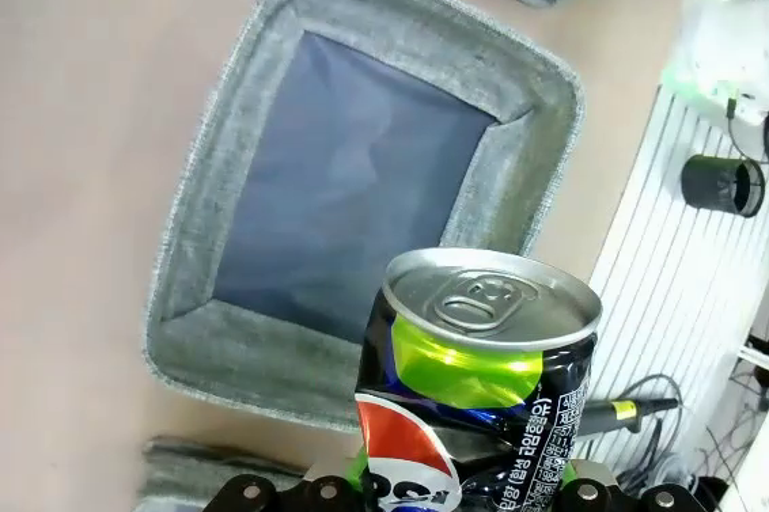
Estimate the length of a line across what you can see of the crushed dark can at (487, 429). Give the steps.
True span ≈ 4.9 cm
Edges: (357, 406), (572, 445)
Span in the image = √((572 − 357)² + (445 − 406)²) = 219 px
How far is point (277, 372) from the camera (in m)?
0.353
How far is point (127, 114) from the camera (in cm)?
28.4
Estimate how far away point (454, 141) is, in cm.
36.8
